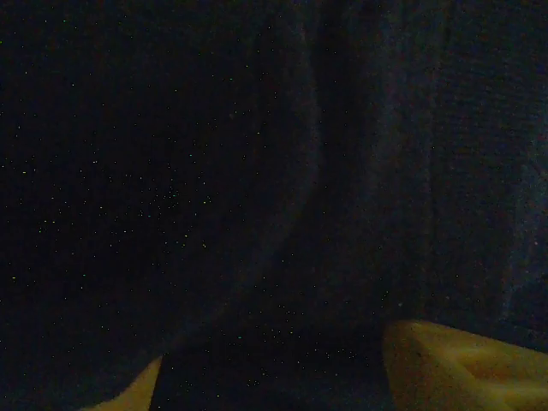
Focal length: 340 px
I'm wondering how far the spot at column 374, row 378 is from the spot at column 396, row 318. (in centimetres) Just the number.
2.0
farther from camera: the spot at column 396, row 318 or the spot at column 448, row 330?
spot at column 396, row 318
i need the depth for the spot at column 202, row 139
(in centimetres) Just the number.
7.6
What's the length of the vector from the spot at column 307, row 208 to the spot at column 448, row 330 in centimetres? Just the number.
4.4
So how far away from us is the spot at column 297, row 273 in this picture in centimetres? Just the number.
8.9
